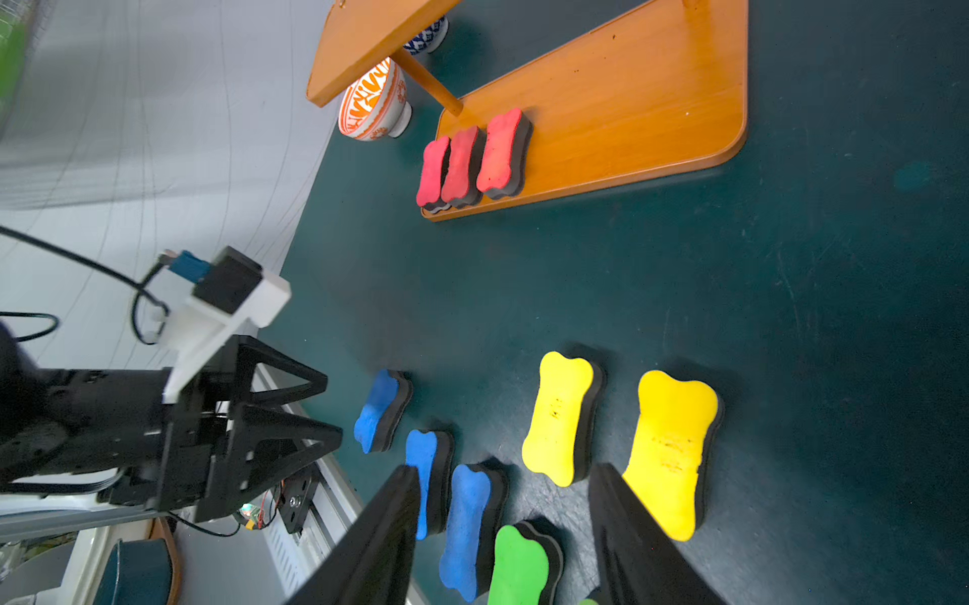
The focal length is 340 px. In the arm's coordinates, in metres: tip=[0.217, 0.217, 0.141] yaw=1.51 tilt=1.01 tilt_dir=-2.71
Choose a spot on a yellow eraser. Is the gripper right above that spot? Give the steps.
Yellow eraser: pixel (670, 449)
Spot straight below the gripper: (631, 471)
Gap right in the picture ≈ 0.021 m
Gap up in the picture ≈ 0.010 m
Picture right, in the arm's axes = (cos(yaw), sin(yaw)) = (cos(1.51), sin(1.51)) = (0.061, 0.998)
Picture up, in the arm's axes = (-sin(yaw), cos(yaw)) = (-0.998, 0.061)
Move = gap right * picture right + gap up * picture up = 0.021 * (0.061, 0.998) + 0.010 * (-0.998, 0.061) = (-0.009, 0.022) m
New position = tip + move = (0.217, 0.217) + (-0.009, 0.022) = (0.208, 0.239) m
Distance to move = sqrt((-0.009)^2 + 0.022^2) = 0.024 m
Lined up (within 0.02 m)? 0.024 >= 0.02, so no
